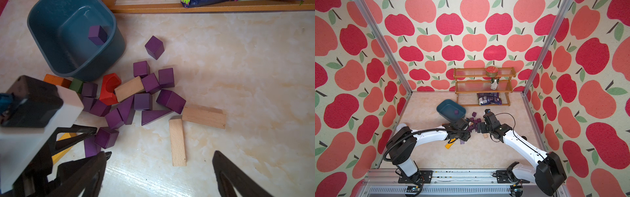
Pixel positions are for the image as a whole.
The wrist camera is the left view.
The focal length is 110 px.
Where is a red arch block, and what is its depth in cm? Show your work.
Location: (110, 89)
Edge pixels: (108, 105), (112, 73)
Size in the image = √((112 − 108)² + (105 − 73)²) = 32 px
Real size ≈ 6.4 cm
Depth = focal length × real size ÷ size in the image = 110 × 6.4 ÷ 32 = 22.0 cm
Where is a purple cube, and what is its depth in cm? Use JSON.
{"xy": [106, 137], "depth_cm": 21.1}
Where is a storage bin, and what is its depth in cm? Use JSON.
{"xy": [42, 42], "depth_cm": 25.5}
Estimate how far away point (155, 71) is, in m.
0.253
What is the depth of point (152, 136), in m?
0.224
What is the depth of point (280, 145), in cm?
18.4
